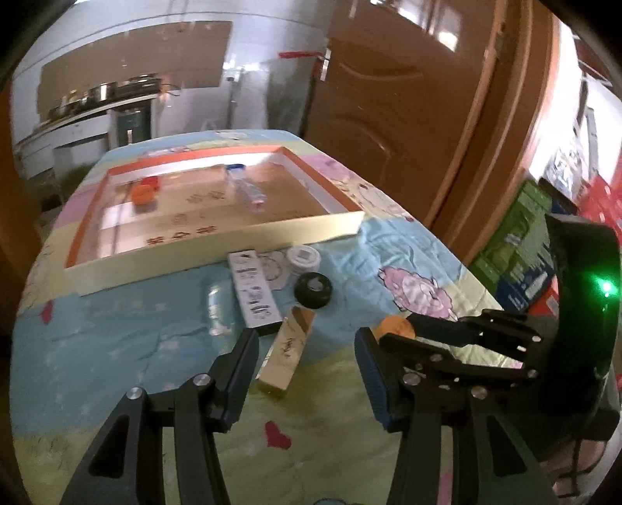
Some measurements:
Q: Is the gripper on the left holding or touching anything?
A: No, its jaws are open and do not appear to be holding anything.
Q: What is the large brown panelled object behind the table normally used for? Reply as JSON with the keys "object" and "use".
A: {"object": "door", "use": "closing off or opening the way into a room"}
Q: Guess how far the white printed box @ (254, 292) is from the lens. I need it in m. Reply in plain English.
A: I'd estimate 0.173 m.
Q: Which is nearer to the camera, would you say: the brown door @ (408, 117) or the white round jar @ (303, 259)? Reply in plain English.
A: the white round jar
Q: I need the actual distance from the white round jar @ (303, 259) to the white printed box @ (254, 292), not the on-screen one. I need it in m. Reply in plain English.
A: About 0.055 m apart.
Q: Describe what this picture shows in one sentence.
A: Black robot grippers reach over a table with a colourful cartoon-print cloth, on which sit a shallow open box, small cartons and round lidded items, with a brown door and a kitchen area behind.
